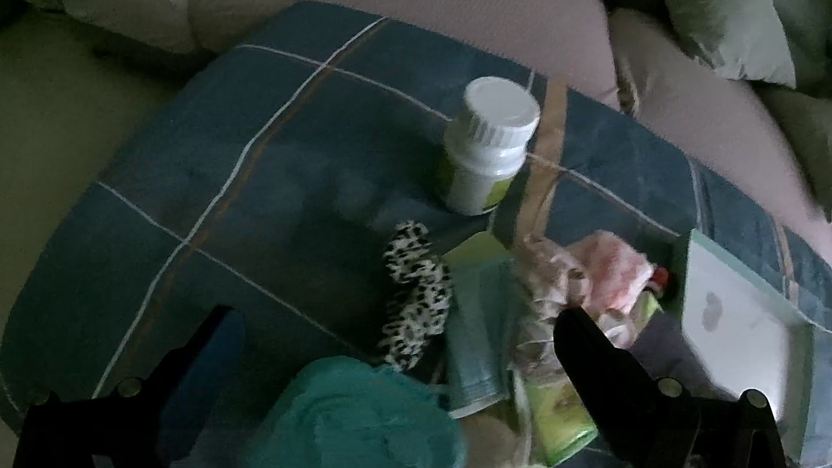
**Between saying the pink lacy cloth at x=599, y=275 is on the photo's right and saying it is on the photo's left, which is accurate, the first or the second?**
the first

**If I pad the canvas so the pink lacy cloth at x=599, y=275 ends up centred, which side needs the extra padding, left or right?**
right

